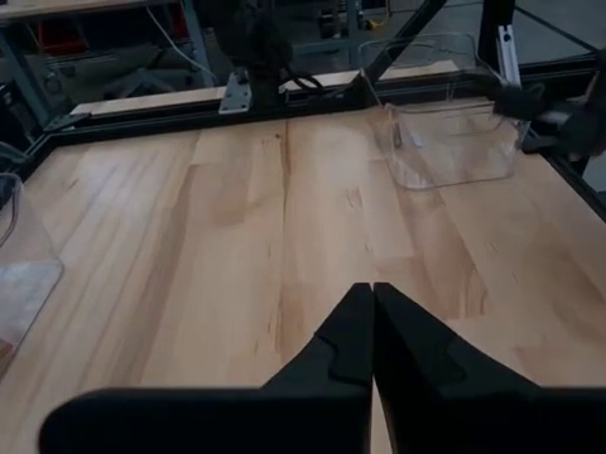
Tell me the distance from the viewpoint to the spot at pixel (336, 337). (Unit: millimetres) 72 mm.
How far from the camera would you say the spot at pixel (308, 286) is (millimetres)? 390 mm.
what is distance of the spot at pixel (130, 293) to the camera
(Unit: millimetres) 418 mm.
